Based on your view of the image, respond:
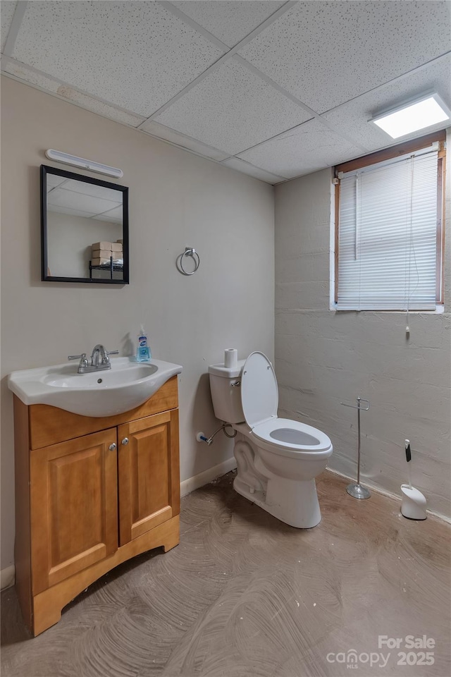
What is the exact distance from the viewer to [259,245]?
8.52ft

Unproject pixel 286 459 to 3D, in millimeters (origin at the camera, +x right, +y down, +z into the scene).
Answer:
(340, 674, 1783)

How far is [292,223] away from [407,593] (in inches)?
94.3

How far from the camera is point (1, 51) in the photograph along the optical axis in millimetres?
1240

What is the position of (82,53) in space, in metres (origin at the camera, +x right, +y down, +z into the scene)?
(-0.56, -1.11, 1.25)

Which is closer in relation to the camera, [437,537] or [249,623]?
[249,623]

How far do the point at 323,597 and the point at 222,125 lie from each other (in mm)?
2379

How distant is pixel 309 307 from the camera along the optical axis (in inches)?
98.9

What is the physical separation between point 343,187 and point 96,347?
6.64 feet

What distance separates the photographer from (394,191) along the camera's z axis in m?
2.07

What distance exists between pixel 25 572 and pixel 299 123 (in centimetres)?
248

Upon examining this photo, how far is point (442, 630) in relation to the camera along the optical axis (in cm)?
127

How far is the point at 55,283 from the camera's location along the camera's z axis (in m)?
1.55

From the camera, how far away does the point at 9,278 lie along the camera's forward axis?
1.42 meters

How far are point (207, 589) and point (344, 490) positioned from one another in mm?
1187

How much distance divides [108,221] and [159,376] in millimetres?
893

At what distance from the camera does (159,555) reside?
5.44ft

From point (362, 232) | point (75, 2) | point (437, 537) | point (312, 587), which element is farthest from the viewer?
point (362, 232)

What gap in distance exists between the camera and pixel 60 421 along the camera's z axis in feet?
4.19

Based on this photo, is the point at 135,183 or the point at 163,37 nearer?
the point at 163,37

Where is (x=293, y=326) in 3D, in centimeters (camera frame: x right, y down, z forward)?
(56, -10, 263)

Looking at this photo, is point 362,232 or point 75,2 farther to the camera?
point 362,232

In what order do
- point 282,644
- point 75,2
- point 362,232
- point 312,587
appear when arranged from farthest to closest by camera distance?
point 362,232 > point 312,587 > point 282,644 > point 75,2
